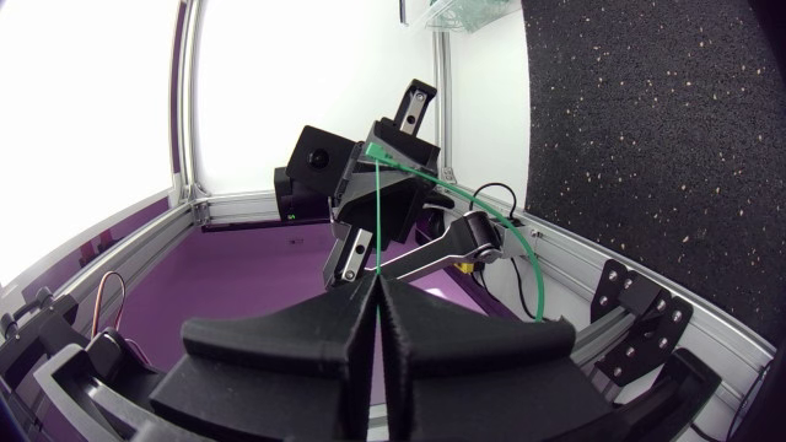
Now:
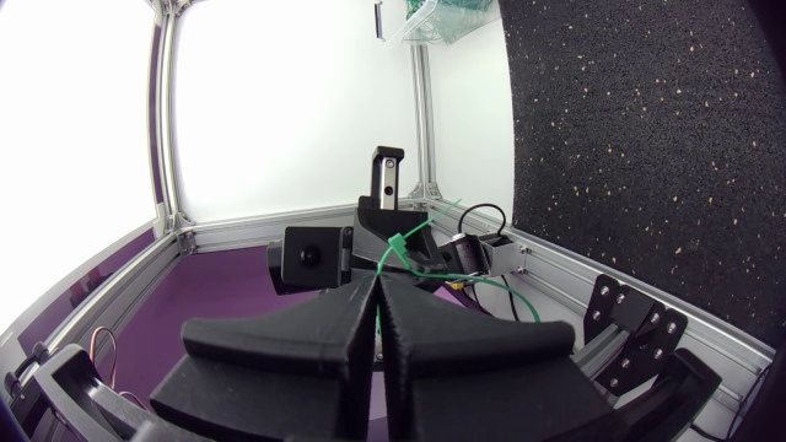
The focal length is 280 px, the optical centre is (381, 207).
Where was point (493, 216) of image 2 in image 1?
[505, 201]
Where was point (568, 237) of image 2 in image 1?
[578, 222]
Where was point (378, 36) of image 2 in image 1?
[402, 21]
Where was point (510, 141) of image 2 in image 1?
[526, 127]
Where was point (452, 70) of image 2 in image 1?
[473, 58]
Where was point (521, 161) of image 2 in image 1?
[536, 147]
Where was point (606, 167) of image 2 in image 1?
[617, 154]
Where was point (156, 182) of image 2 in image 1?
[174, 153]
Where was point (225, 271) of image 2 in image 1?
[235, 251]
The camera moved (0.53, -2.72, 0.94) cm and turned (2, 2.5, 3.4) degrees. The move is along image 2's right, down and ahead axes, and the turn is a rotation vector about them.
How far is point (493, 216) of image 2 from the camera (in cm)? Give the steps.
Same point in image 1: (505, 201)
Lens distortion: too large to triangulate
Depth by eye ≈ 57.1 cm
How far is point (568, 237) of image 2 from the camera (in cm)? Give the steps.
Same point in image 1: (578, 222)
Lens distortion: too large to triangulate
Depth by eye ≈ 36.4 cm
